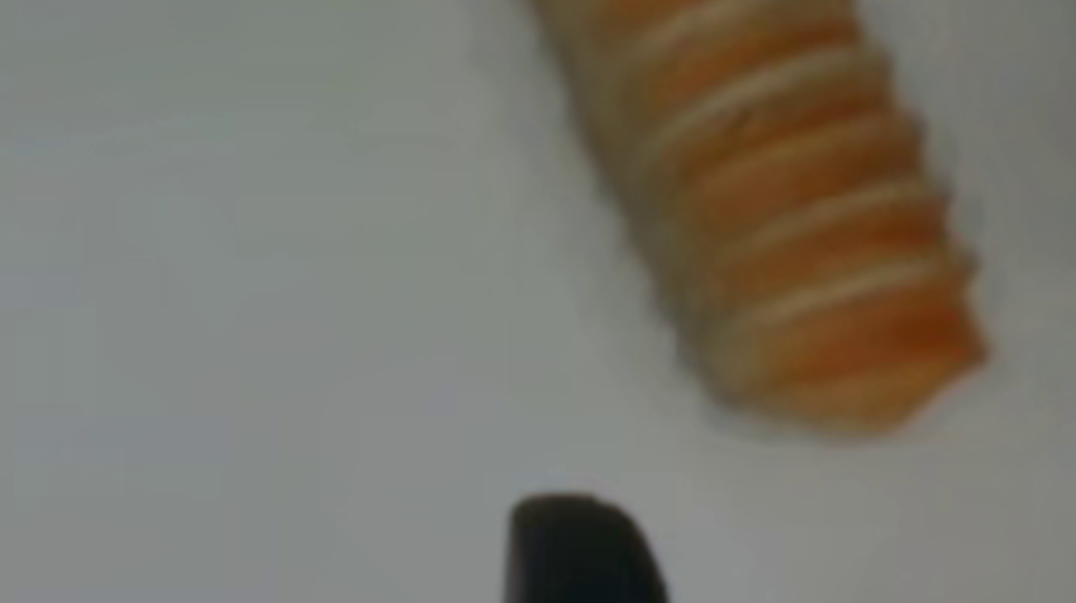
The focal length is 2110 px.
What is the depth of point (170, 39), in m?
0.494
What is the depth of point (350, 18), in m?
0.495
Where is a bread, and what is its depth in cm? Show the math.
Pixel: (743, 122)
Opposite edges: (617, 186), (885, 58)
Size in pixels = √((885 - 617)² + (186 - 58)²) = 297 px
Actual size ≈ 6.2 cm
Distance = focal length · actual size / size in pixels = 2110 · 6.2 / 297 = 44.0 cm
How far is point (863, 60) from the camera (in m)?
0.450
